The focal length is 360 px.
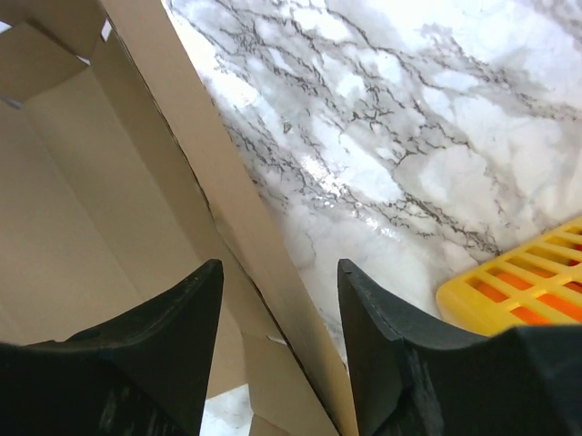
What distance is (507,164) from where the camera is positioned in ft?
0.773

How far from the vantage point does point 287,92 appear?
21.4 cm

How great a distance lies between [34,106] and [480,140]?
26.8 centimetres

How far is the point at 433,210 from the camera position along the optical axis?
0.236 m

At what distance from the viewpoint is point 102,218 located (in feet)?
0.684

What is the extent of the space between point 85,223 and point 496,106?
265mm

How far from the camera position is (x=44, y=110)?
196 millimetres

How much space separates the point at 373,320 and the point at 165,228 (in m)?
0.164

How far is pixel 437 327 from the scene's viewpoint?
0.077m

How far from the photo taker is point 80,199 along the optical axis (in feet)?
0.674

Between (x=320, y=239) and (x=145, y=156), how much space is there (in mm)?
118

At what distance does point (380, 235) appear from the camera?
0.236m

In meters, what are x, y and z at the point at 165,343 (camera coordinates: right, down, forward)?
(-0.031, 0.030, 0.086)

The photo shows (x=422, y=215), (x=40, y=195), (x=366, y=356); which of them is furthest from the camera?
(x=422, y=215)

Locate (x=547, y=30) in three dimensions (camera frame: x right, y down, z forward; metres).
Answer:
(0.160, -0.119, 0.222)

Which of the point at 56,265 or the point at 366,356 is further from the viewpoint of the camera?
the point at 56,265

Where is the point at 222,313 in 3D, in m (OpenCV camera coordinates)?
(-0.047, 0.062, 0.235)

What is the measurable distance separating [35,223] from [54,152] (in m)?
0.043

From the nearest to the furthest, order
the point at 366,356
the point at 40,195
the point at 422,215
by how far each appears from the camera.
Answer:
1. the point at 366,356
2. the point at 40,195
3. the point at 422,215

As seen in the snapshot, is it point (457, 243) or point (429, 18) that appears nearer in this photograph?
point (429, 18)

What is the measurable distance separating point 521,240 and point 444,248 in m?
0.057

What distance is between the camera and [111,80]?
0.197 metres

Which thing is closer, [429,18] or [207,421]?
[429,18]
